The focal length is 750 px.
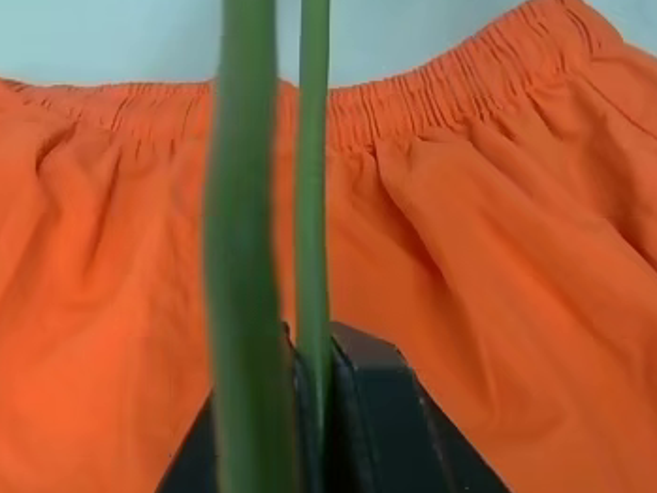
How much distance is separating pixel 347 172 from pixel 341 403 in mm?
173

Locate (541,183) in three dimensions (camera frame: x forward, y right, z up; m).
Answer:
(0.229, 0.061, 0.018)

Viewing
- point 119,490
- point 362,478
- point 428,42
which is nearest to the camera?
point 362,478

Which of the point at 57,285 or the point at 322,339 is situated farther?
the point at 57,285

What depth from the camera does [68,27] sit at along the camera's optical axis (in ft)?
0.99

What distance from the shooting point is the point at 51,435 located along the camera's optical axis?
0.20 metres

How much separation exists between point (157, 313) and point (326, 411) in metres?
0.15

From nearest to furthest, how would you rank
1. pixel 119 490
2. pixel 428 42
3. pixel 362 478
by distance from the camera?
pixel 362 478
pixel 119 490
pixel 428 42

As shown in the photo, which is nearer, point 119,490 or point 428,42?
point 119,490

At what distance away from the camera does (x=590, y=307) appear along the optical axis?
0.21 m

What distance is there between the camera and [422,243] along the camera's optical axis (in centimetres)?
22.7

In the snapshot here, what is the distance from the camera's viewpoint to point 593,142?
23.5 cm

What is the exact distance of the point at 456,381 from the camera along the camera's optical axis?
0.684 feet

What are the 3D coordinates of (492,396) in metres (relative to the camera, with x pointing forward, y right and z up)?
(0.206, 0.044, -0.041)

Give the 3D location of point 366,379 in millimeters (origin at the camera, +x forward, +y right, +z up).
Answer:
(74, 4, -13)

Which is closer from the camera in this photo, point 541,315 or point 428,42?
point 541,315

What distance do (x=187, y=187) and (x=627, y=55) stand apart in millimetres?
141

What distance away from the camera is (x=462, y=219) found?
0.23 metres

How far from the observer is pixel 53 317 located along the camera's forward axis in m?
0.21

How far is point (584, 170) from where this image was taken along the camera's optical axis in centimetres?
23.3

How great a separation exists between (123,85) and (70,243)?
7.1 cm

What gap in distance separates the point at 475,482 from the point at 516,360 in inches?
5.82

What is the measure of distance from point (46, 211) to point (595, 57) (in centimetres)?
17.7
